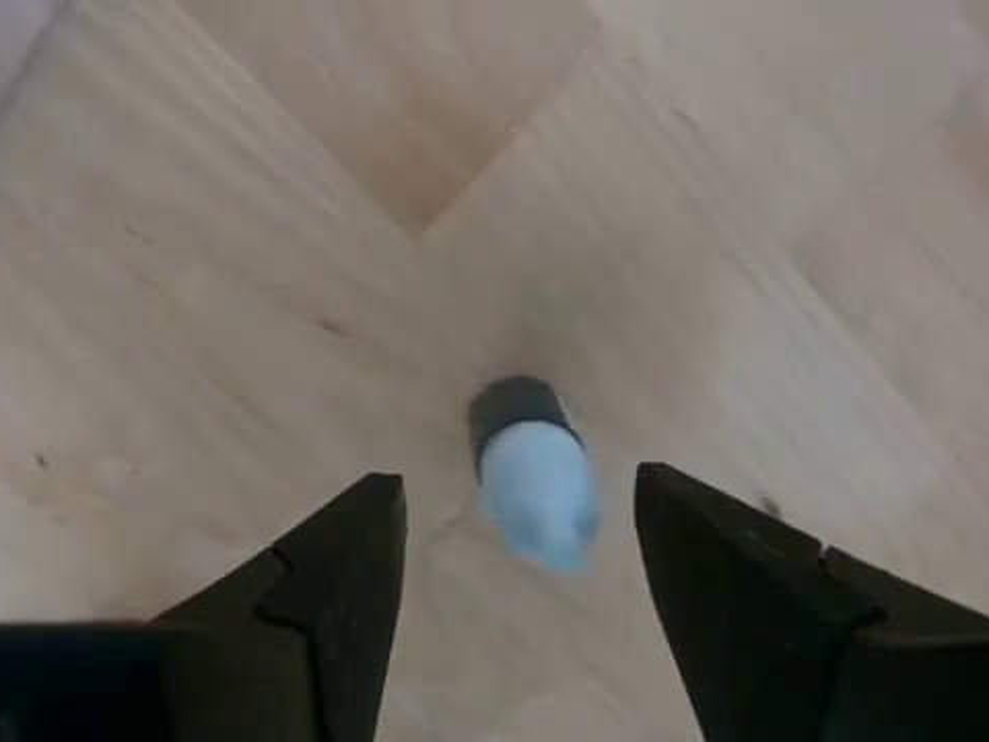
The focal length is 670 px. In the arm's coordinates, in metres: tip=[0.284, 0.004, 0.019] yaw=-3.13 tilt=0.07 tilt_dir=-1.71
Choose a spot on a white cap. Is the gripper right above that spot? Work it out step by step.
White cap: pixel (532, 489)
Spot straight below the gripper: (515, 464)
Offset right in the image ≈ 0.003 m
Offset up in the image ≈ -0.004 m
Image right, in the arm's axes = (cos(yaw), sin(yaw)) = (cos(-3.13), sin(-3.13)) = (-1.000, -0.012)
Image up, in the arm's axes = (-sin(yaw), cos(yaw)) = (0.012, -1.000)
Move = offset right · image right + offset up · image up = 0.003 · (-1.000, -0.012) + (-0.004) · (0.012, -1.000) = (-0.003, 0.004) m
Target = tip + move = (0.284, 0.004) + (-0.003, 0.004) = (0.281, 0.008) m
Length of the move = √((-0.003)² + 0.004²) = 0.005 m
Lined up (within 0.02 m)? 0.005 < 0.02, so yes
